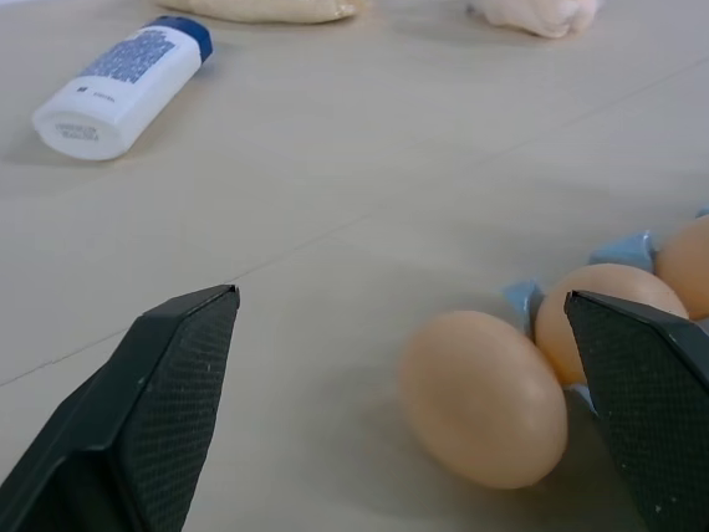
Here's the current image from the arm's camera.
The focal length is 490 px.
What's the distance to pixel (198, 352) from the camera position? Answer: 8.0 centimetres
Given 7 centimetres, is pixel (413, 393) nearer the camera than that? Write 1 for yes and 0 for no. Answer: 0
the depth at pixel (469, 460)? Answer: 12.0 centimetres
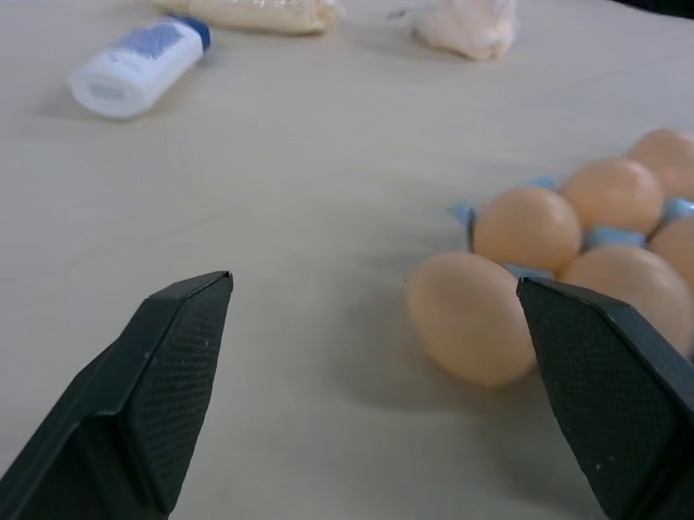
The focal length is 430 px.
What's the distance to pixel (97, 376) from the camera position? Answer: 6.1 centimetres
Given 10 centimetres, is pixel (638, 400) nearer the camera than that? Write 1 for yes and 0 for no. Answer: 1
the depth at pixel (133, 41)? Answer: 28.3 centimetres
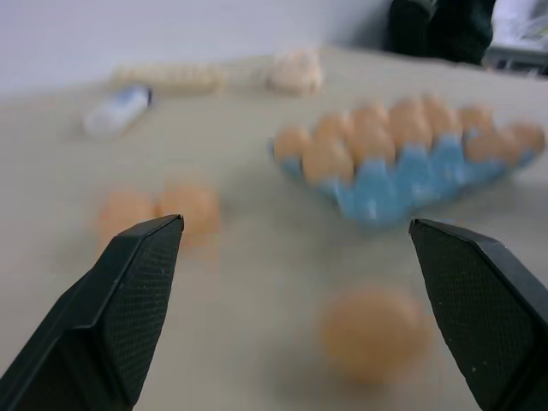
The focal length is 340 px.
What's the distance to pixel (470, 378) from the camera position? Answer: 7.2 centimetres
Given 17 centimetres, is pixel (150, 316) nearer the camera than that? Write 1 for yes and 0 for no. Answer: 1
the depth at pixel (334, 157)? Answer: 25.4 centimetres
